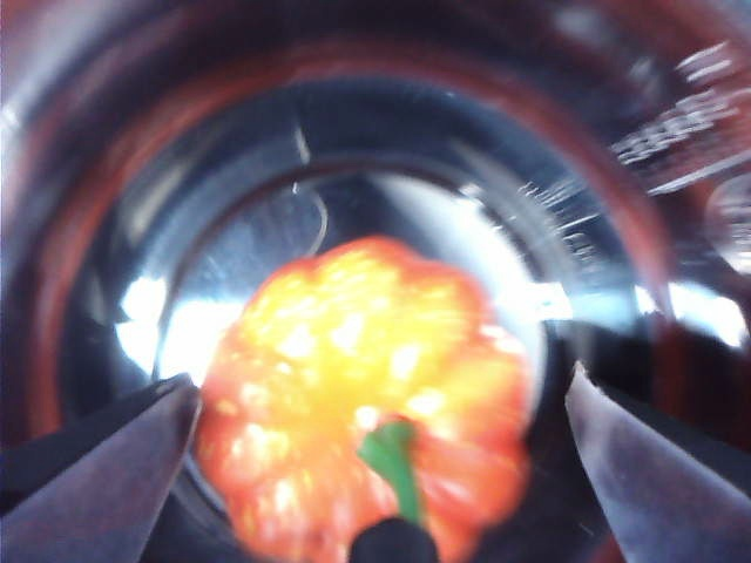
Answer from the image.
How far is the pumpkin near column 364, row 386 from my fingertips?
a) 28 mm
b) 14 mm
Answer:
a
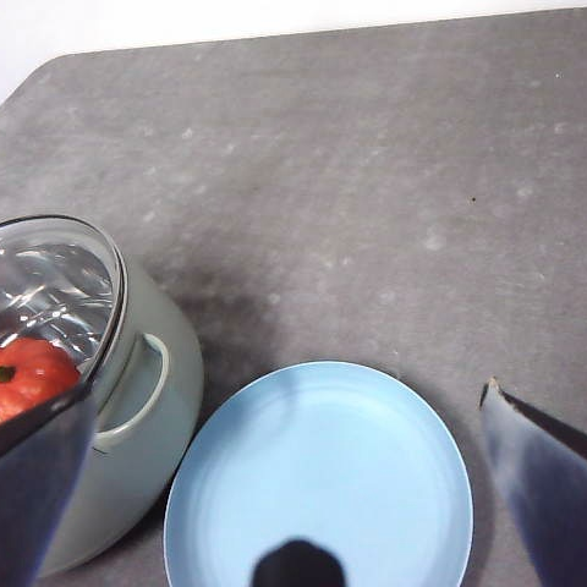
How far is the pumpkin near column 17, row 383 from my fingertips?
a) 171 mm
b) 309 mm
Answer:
b
